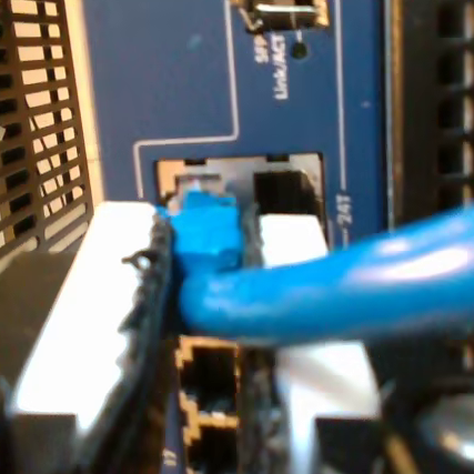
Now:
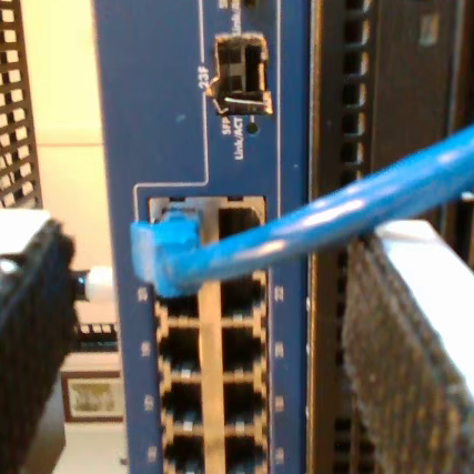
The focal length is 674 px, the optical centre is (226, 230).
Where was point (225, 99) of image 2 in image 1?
[259, 7]
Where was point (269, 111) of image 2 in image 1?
[323, 22]
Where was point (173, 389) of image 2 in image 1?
[203, 434]
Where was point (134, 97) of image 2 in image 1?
[129, 13]
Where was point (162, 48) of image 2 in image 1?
out of view
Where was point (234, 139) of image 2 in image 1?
[274, 68]
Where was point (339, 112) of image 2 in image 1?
[432, 3]
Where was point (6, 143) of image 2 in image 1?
[56, 164]
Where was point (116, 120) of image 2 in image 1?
[105, 49]
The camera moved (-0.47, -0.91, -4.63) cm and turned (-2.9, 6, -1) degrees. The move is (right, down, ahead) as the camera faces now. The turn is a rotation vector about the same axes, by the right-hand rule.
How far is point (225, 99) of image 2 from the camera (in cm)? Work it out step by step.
In image 1: (259, 7)
Lens distortion: small
With the camera's turn undone = (259, 7) rotated by (2.9, -6, 1) degrees = (193, -32)
Parallax in y = -32 − 99 = -131 px
Pixels from centre = -32 − 230 = -262 px
Depth = (focal length × move down − pixels from centre × move ahead) ÷ parallax = (674 × (-0.91) − (-262) × (-4.63)) ÷ (-131) = (-613.34 − 1213.06) ÷ (-131) = -1826.4 ÷ (-131) = 13.9 cm
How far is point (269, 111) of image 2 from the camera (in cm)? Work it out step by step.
In image 1: (323, 22)
Lens distortion: small
With the camera's turn undone = (323, 22) rotated by (2.9, -6, 1) degrees = (257, -13)
Parallax in y = -13 − 111 = -124 px
Pixels from centre = -13 − 230 = -243 px
Depth = (focal length × move down − pixels from centre × move ahead) ÷ parallax = (674 × (-0.91) − (-243) × (-4.63)) ÷ (-124) = (-613.34 − 1125.09) ÷ (-124) = -1738.43 ÷ (-124) = 14.0 cm
